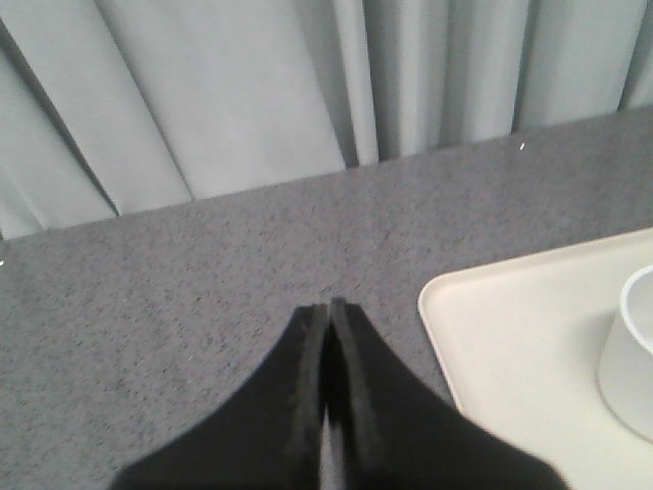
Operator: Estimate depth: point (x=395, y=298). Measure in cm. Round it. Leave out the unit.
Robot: 46
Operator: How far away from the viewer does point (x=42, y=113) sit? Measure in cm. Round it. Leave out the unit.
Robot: 51
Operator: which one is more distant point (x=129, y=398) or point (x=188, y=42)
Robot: point (x=188, y=42)
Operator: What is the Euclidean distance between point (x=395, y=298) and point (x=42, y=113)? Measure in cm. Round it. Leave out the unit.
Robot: 40
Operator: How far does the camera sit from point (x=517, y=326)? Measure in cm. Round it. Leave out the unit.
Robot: 42
